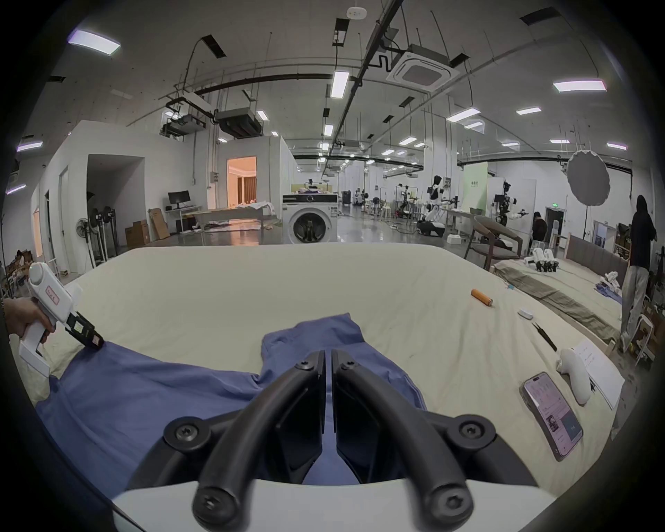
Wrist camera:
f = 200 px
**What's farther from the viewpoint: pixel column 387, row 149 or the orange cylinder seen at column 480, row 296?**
pixel column 387, row 149

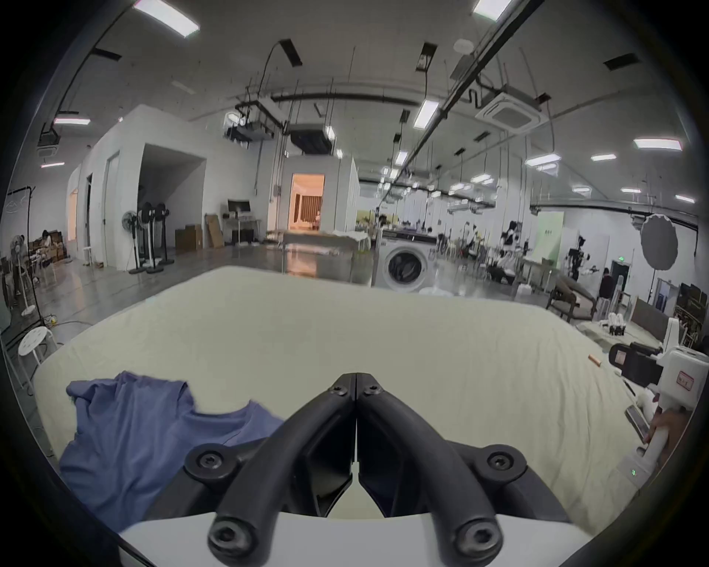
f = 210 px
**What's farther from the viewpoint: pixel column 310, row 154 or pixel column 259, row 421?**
pixel column 310, row 154

